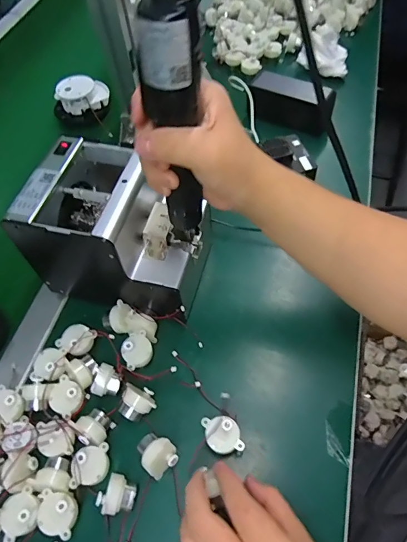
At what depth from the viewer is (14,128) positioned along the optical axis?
0.936m

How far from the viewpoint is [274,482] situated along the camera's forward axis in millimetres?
368

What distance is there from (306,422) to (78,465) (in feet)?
0.732

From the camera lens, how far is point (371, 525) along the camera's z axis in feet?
1.477

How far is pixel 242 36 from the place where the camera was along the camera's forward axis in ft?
2.374

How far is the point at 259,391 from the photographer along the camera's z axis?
0.418m

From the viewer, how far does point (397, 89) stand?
125.2 cm

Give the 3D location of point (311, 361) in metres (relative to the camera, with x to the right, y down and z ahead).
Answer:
(0.119, 0.100, 0.435)

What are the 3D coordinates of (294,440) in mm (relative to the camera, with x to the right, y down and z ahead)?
(90, 168, 391)

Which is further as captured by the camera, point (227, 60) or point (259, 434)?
point (227, 60)

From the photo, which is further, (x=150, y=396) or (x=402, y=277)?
(x=150, y=396)

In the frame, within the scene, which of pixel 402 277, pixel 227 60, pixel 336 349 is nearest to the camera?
pixel 402 277

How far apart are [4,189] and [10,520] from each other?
0.758 m

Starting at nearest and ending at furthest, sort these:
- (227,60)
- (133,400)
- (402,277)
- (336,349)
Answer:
(402,277), (133,400), (336,349), (227,60)

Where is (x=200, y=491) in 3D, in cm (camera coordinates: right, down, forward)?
(-0.2, 18.0, 32.2)

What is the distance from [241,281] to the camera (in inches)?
19.19

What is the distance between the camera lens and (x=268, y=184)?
33.3 centimetres

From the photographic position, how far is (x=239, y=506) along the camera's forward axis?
301mm

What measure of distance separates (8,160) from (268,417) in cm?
85.1

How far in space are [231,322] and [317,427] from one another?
0.141 m

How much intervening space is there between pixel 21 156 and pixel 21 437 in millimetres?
763

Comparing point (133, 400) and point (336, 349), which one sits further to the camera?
point (336, 349)

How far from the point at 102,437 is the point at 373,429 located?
2.347 feet
